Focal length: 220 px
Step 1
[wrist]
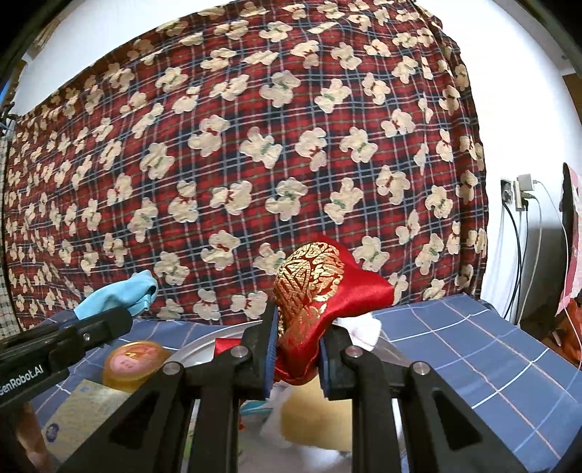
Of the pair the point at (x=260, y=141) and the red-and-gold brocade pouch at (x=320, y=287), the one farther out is the point at (x=260, y=141).
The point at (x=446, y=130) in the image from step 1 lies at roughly 37.6 centimeters from the camera.
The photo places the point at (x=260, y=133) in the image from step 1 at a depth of 35.3 centimeters.
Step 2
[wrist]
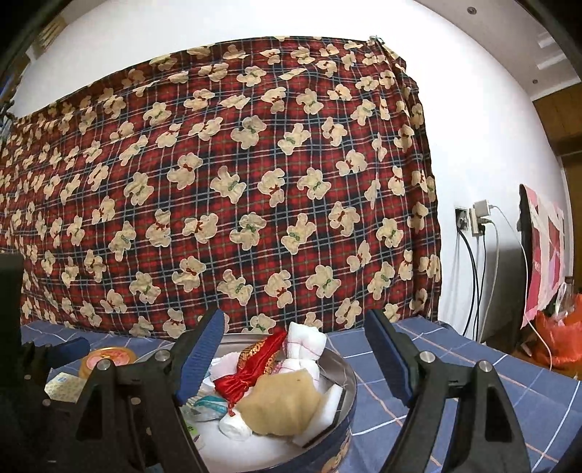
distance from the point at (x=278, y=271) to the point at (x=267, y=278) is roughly 2.8 centimeters
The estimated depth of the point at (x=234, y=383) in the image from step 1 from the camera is 6.3 centimeters.
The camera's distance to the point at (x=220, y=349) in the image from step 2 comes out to 32.8 centimeters.
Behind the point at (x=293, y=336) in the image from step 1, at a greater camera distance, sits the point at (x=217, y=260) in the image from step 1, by 30.7 centimeters.
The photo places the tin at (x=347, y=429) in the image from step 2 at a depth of 14.2 centimeters.
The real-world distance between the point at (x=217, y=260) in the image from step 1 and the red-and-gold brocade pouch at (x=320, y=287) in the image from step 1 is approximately 33.7 centimeters.
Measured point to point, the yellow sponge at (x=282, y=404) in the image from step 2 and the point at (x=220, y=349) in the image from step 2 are 20.3 centimeters apart.
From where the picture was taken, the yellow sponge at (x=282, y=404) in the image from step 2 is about 16.0 centimeters away.
